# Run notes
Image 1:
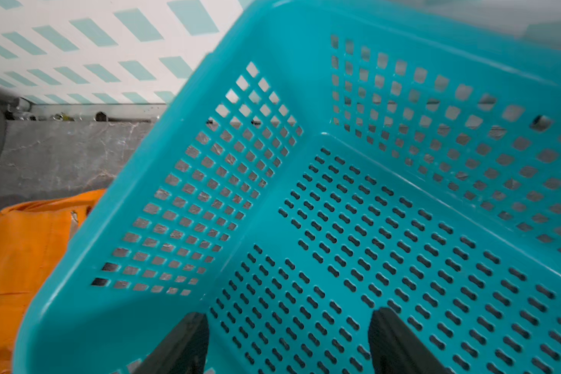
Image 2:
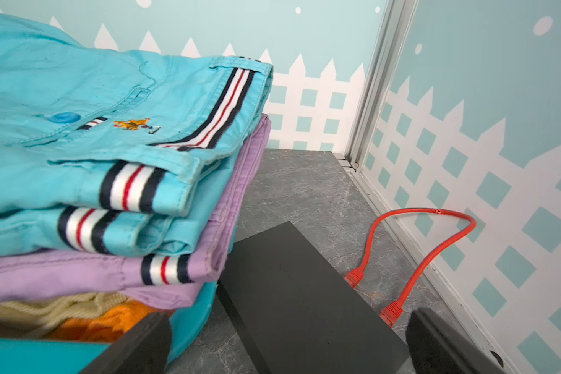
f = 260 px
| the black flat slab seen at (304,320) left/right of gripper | Right |
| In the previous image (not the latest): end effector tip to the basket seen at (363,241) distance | 0.122 meters |
